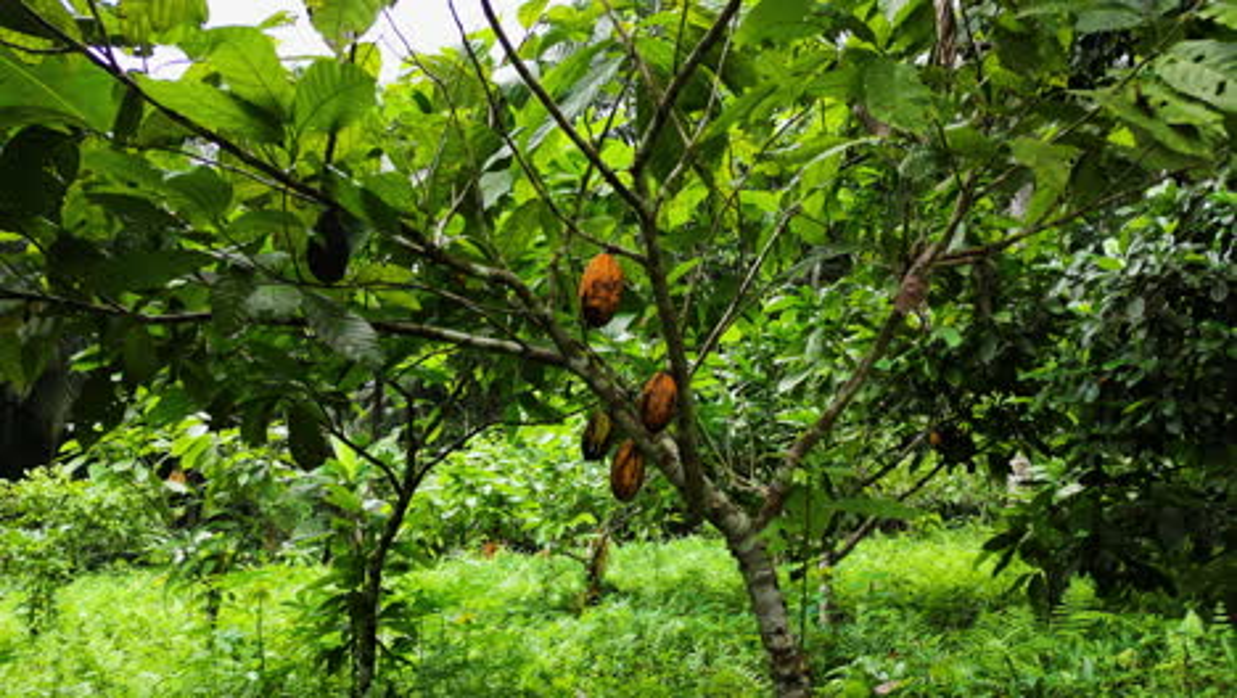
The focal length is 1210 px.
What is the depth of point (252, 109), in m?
2.090
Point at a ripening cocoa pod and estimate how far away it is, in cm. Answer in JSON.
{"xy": [601, 289], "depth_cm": 275.8}
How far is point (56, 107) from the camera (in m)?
1.970
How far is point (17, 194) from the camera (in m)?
2.077
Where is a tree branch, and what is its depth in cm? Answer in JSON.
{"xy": [862, 366], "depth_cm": 293.9}
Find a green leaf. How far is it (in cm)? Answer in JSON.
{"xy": [212, 109], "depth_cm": 204.2}
